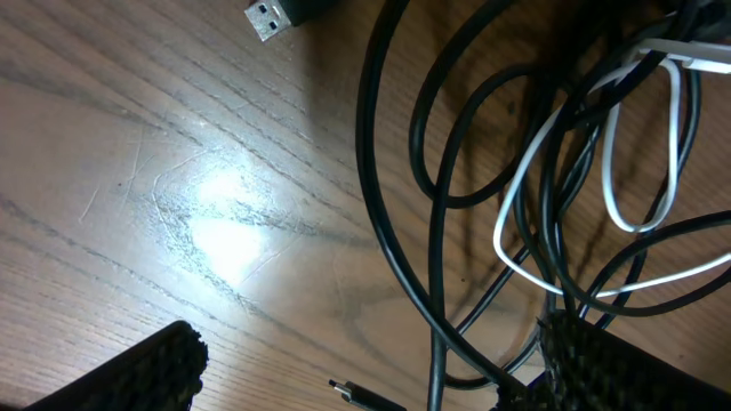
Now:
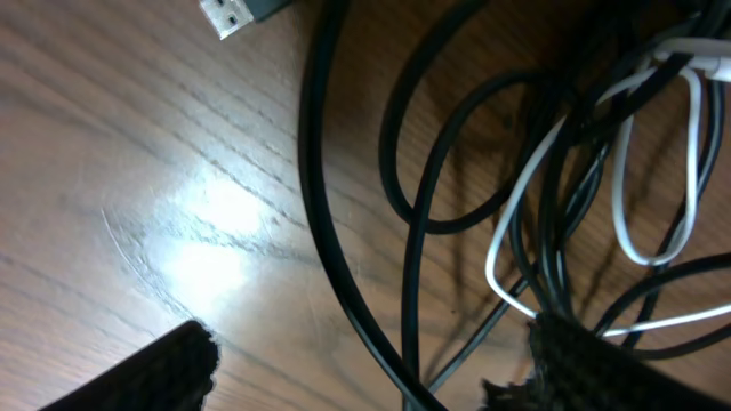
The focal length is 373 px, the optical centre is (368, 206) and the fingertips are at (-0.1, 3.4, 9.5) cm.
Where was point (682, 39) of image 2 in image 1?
[658, 40]
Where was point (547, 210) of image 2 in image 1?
[547, 187]
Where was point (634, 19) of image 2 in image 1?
[621, 18]
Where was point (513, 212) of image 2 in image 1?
[516, 190]
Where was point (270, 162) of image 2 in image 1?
[302, 149]
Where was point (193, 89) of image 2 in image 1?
[236, 86]
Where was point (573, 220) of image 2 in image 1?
[569, 195]
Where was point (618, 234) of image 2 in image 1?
[608, 207]
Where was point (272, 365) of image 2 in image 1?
[301, 332]
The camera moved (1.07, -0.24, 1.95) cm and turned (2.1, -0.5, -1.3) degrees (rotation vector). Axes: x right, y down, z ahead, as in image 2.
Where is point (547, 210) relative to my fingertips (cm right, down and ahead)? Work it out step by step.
Same point in image 1: (547, 187)
Lens distortion: small
Corrected for the turn = (547, 187) rotated by (-2.1, 0.5, 1.3) degrees = (551, 205)
Disparity in y = 205 - 210 = -5 px, too small to triangulate
Depth ≈ 13.9 cm
Right of the camera = (x - centre x) · depth / focal length = (547 - 368) · 13.9 / 373 = 6.7 cm
Down from the camera = (y - centre y) · depth / focal length = (210 - 206) · 13.9 / 373 = 0.1 cm
Offset = (right, down, depth) - fingertips = (6.7, 0.1, 13.9) - (-0.1, 3.4, 9.5) = (6.8, -3.3, 4.4) cm
If I closed now, would that point be between the fingertips? no
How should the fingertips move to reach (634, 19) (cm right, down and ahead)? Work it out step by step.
Same point in image 1: (621, 18)
Lens distortion: small
Corrected for the turn = (621, 18) rotated by (-2.1, 0.5, 1.3) degrees = (625, 39)
Disparity in y = 39 - 19 = 20 px
Pixels from centre = 39 - 206 = -167 px
Depth = (focal length · move down - pixels from centre · move ahead) / disparity = (373 · (-0.24) - (-167) · 1.95) / 20 = (-89.52 - (-325.65)) / 20 = 236.13 / 20 = 11.8 cm
Right of the camera ≈ 8.6 cm
Down from the camera ≈ -6.0 cm
Offset = (right, down, depth) - fingertips = (8.6, -6.0, 11.8) - (-0.1, 3.4, 9.5) = (8.7, -9.4, 2.3) cm
If I closed now, would that point be between the fingertips? no
